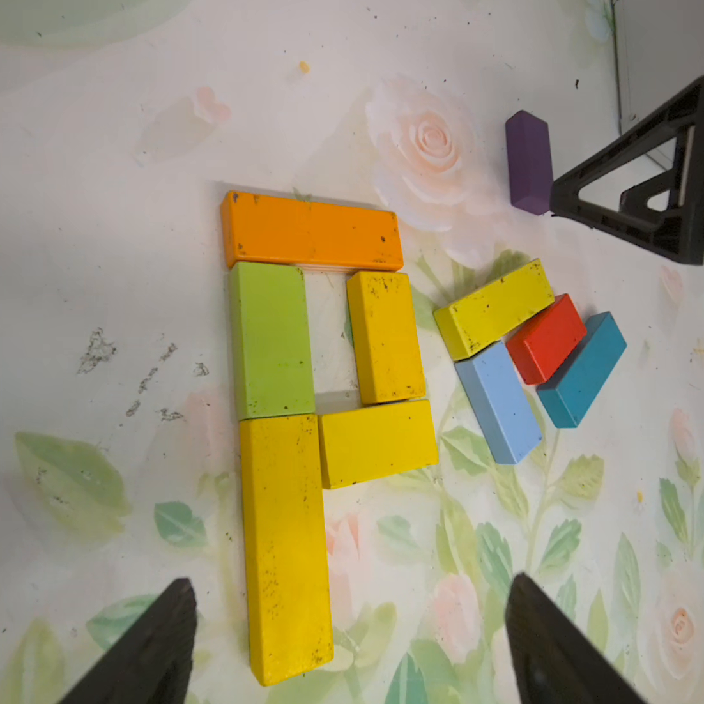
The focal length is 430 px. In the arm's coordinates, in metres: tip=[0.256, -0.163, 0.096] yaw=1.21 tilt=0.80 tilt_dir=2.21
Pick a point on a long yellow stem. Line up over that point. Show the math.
Long yellow stem: at (285, 548)
Where the gripper would land: (257, 540)
Error right in the image ~ 0.011 m
Error up in the image ~ -0.003 m
Image right, in the arm's axes = (cos(yaw), sin(yaw)) = (cos(1.21), sin(1.21)) = (0.353, 0.936)
Image up, in the arm's axes = (-sin(yaw), cos(yaw)) = (-0.936, 0.353)
Move = error right * image right + error up * image up = 0.011 * (0.353, 0.936) + (-0.003) * (-0.936, 0.353) = (0.007, 0.009) m
New position = tip + move = (0.256, -0.163) + (0.007, 0.009) = (0.263, -0.154) m
Distance to move = sqrt(0.007**2 + 0.009**2) = 0.011 m
Lined up already (within 0.02 m)? 0.011 < 0.02, so yes
